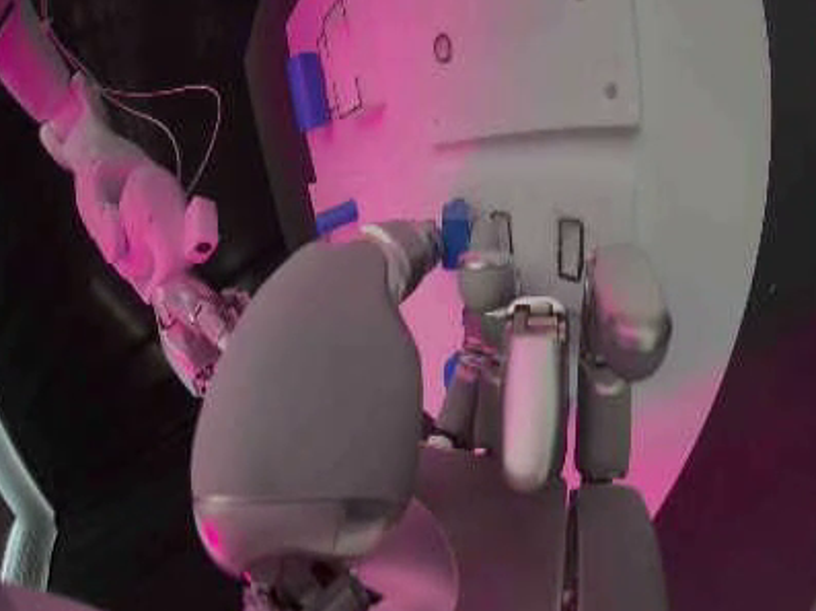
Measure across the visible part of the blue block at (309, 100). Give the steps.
Real size ≈ 5.9 cm
Edges: (300, 53), (315, 128)
Apparent size = √((315 - 300)² + (128 - 53)²) = 76 px
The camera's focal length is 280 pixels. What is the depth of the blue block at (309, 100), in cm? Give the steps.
Distance = focal length · real size / apparent size = 280 · 5.9 / 76 = 21.7 cm
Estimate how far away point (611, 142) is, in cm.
8.9
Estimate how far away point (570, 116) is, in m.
0.093
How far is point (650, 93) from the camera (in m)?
0.072
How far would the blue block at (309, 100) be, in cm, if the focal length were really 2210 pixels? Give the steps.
Distance = focal length · real size / apparent size = 2210 · 5.9 / 76 = 171.6 cm
